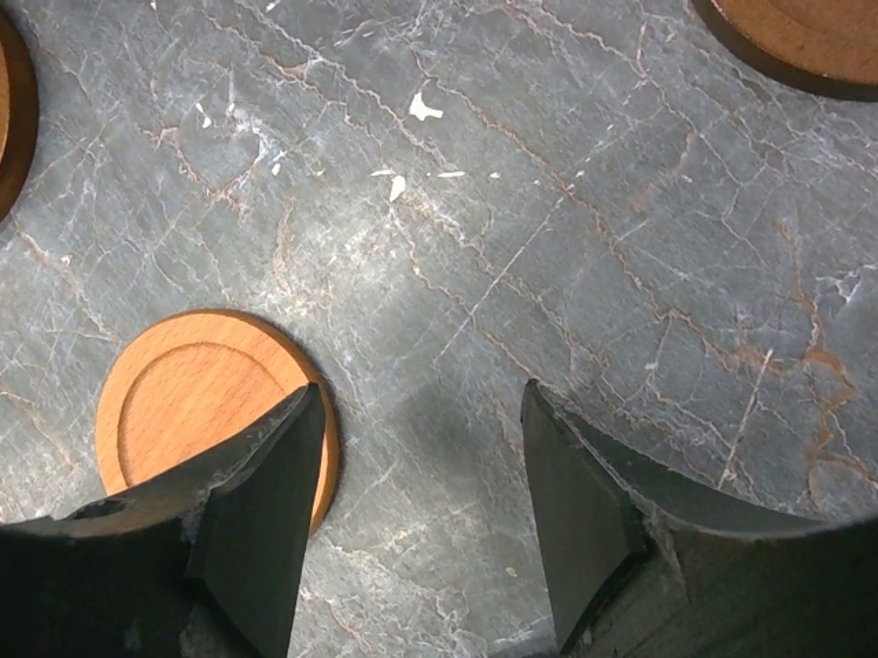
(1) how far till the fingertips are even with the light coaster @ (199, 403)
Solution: ~2.4 centimeters
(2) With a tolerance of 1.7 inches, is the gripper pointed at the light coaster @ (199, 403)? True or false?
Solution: false
